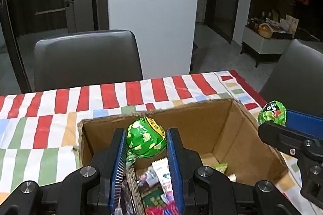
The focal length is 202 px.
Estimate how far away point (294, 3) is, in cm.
197.5
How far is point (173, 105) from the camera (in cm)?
51.8
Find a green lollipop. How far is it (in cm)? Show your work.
Pixel: (146, 139)
Opposite edges: (137, 118), (149, 157)
Apparent size = √((149 − 137)² + (157 − 118)²) = 41 px
Physical size ≈ 2.5 cm
Depth = focal length × physical size / apparent size = 202 × 2.5 / 41 = 12.3 cm
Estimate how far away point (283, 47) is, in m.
2.082
